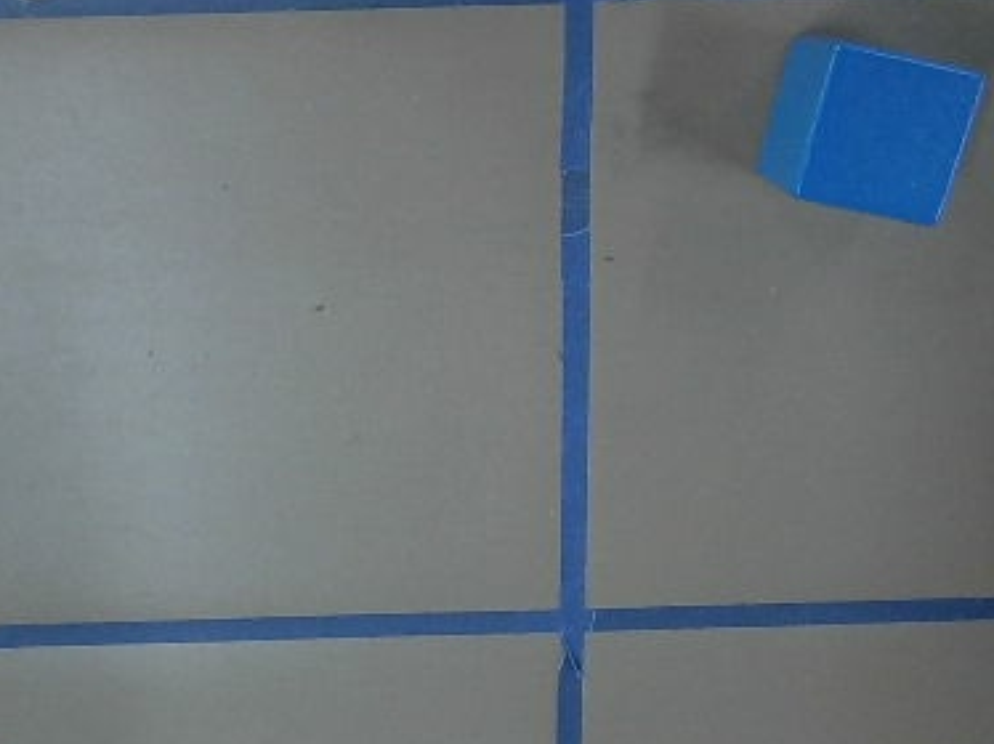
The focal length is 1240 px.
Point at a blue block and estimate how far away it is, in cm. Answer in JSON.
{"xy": [873, 123], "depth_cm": 38.2}
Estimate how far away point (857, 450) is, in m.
0.468
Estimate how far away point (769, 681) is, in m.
0.496
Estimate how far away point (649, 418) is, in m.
0.464
